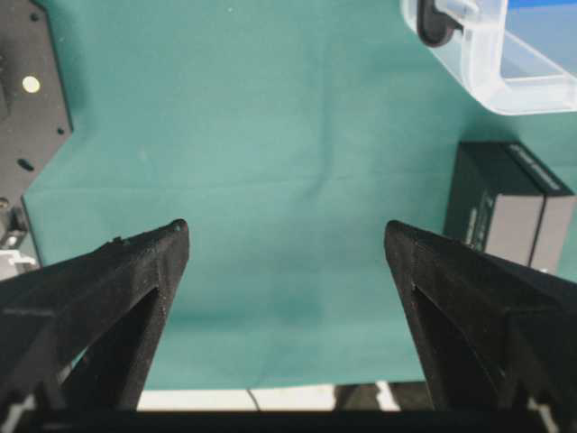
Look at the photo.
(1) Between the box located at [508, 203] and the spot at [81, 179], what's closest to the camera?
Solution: box located at [508, 203]
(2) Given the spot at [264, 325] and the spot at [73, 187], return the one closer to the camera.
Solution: spot at [73, 187]
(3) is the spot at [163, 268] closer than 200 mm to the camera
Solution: Yep
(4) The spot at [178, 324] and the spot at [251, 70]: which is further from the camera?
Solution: spot at [178, 324]
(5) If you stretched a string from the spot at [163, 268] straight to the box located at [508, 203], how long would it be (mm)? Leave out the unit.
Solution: 292
